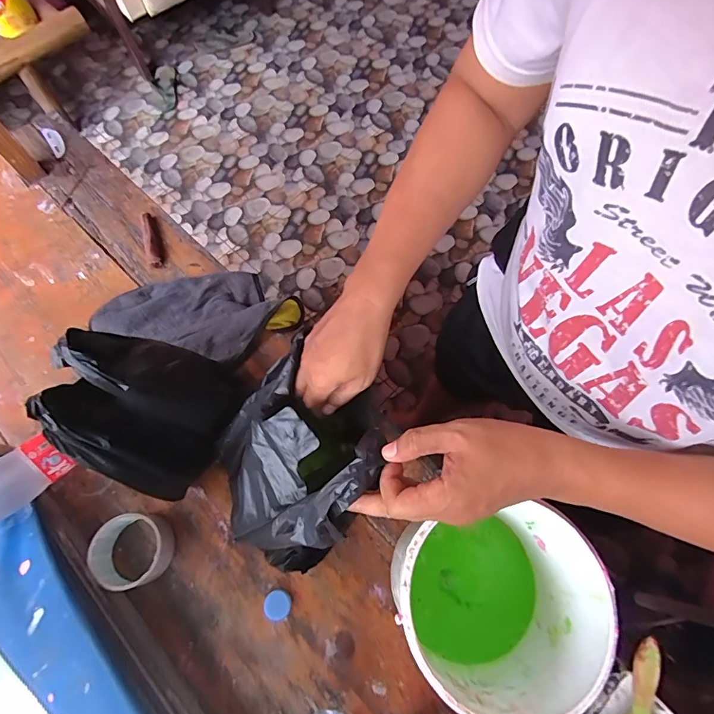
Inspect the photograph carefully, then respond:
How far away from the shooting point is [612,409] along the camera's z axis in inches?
13.29

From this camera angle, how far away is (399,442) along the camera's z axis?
0.34 m

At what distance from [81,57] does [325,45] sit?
1200mm

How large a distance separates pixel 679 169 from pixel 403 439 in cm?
23.5

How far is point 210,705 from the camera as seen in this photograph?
0.48m

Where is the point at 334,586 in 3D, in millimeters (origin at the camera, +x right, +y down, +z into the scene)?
(-29, 287, 536)

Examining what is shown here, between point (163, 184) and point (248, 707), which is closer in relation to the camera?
point (248, 707)

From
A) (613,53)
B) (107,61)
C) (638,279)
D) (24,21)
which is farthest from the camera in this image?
(107,61)

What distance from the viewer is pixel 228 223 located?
65.40 inches

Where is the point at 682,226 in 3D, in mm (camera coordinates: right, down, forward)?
(175, -70, 228)

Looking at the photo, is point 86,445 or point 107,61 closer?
point 86,445

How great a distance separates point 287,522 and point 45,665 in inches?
13.48

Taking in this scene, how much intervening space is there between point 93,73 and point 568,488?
270.1 centimetres

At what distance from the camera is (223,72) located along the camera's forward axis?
6.573ft

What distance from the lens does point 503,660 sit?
0.47 m

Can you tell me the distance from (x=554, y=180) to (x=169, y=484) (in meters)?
0.50

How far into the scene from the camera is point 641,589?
112.7 cm

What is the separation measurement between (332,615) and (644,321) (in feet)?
1.55

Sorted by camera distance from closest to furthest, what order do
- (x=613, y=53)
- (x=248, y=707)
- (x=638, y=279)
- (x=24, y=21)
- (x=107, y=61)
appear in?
(x=613, y=53) < (x=638, y=279) < (x=248, y=707) < (x=24, y=21) < (x=107, y=61)

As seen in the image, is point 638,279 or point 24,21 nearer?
point 638,279

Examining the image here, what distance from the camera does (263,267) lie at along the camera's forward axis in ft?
5.17

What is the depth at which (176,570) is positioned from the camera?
53.8cm

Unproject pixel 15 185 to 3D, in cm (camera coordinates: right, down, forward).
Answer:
(-62.1, -31.3, 77.2)
